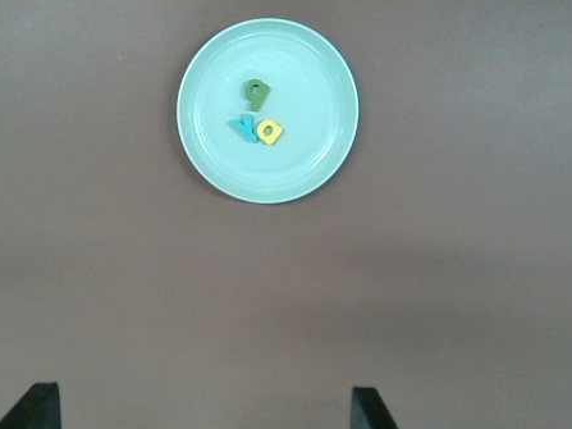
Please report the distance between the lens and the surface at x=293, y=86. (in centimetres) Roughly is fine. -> About 56 centimetres
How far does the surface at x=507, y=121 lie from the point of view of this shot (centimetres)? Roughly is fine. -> About 59 centimetres
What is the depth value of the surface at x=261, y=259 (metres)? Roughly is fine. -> About 0.60 metres
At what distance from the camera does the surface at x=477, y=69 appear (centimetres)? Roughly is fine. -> About 58 centimetres
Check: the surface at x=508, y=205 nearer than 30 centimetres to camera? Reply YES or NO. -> NO
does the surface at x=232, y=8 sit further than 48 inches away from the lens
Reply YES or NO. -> NO
